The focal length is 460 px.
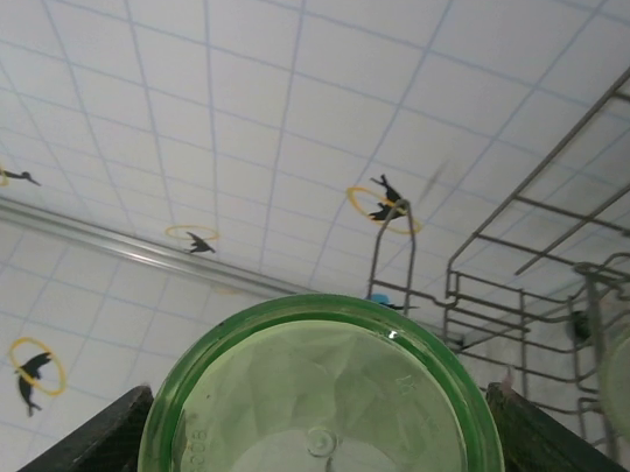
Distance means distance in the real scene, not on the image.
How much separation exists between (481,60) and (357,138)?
138 millimetres

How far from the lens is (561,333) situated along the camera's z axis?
0.521m

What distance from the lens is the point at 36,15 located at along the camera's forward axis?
397mm

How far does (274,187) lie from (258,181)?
0.067 ft

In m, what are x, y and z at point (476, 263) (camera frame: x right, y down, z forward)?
(0.206, 0.036, 0.584)

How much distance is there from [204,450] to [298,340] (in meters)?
0.029

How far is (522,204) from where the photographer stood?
45.6 centimetres

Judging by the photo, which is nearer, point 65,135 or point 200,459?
point 200,459

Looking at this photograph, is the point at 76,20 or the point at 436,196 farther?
the point at 436,196

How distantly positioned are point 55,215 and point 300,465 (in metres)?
0.832

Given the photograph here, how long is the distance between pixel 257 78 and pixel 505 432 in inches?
14.75

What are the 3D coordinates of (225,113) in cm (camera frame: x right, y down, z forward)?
(-8.8, -12.0, 45.1)

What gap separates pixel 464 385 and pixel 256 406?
0.142ft

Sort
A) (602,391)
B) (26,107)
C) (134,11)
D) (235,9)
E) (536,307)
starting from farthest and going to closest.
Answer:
(536,307) > (26,107) > (134,11) > (235,9) > (602,391)

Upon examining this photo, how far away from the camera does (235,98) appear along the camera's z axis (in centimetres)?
42.7

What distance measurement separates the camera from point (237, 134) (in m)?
0.475

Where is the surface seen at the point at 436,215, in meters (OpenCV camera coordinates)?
(0.136, -0.023, 0.512)

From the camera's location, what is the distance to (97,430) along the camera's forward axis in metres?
0.069

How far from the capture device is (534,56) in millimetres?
312

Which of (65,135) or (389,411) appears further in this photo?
(65,135)

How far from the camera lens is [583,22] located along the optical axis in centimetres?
28.3

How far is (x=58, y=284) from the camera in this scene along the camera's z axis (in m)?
0.769

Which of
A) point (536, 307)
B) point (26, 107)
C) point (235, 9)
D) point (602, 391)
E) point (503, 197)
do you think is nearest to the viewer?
point (602, 391)
